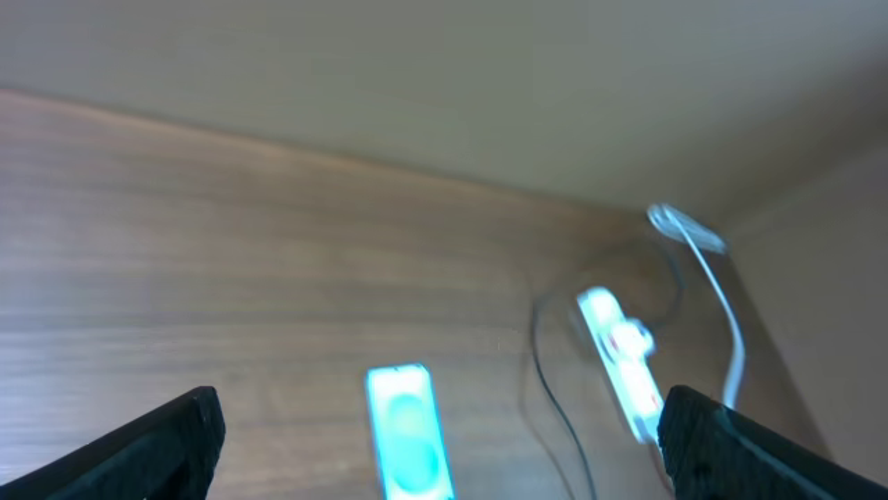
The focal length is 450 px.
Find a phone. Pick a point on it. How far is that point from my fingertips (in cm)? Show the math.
Where the fingertips would meet: pixel (440, 410), depth ≈ 9.5 cm
Phone: pixel (411, 456), depth ≈ 44.0 cm
Forward = object depth − fingertip depth = 44.0 − 9.5 = 34.5 cm
Right of the fingertips ≈ -3.2 cm
Down from the fingertips ≈ 16.7 cm
Straight-line distance = √(forward² + right² + down²) = √(34.5² + (-3.2)² + 16.7²) = 38.5 cm
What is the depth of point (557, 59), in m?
0.516
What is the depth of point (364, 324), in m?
0.493
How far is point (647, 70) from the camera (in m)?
0.551
